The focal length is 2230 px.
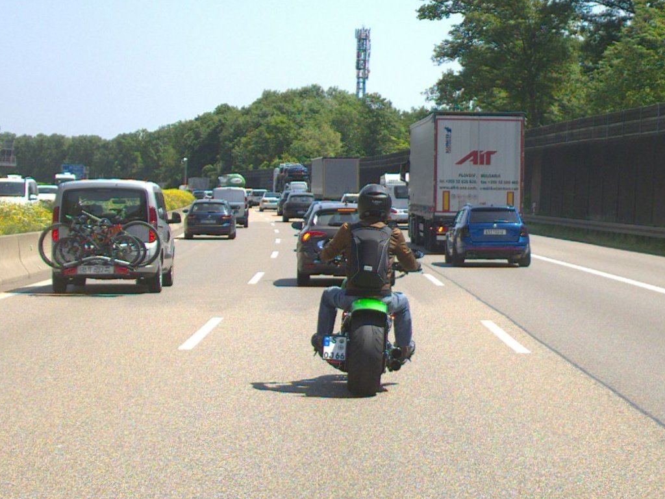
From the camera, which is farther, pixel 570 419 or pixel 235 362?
pixel 235 362

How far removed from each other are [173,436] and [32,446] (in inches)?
39.4

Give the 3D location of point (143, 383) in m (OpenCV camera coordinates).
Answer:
(-1.54, 1.09, 18.21)

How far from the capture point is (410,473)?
484 inches

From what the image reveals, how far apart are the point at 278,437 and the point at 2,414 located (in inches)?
91.2

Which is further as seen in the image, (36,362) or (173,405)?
(36,362)

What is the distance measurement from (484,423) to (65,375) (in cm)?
490

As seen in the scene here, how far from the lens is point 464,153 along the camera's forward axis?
6252 cm

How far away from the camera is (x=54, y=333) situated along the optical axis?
24.6 metres

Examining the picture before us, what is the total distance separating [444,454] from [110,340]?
34.8 feet

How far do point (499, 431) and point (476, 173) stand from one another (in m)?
48.1

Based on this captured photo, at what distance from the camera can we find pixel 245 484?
11.8m

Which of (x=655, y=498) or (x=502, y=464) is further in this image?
(x=502, y=464)

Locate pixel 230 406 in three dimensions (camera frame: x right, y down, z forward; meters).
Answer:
(-0.75, 1.14, 16.34)

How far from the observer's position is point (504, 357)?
70.7ft

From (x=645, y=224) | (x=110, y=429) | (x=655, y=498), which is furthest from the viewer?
(x=645, y=224)

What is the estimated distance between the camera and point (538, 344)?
2354cm

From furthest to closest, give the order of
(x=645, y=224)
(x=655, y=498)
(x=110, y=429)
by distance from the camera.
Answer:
1. (x=645, y=224)
2. (x=110, y=429)
3. (x=655, y=498)

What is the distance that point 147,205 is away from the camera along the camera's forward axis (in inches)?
1375

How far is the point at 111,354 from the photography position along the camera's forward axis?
70.3 ft

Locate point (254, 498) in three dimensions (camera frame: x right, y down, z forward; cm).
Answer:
(-39, 125, 1128)

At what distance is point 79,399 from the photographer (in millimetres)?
16773

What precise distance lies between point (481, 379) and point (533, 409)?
9.03 ft
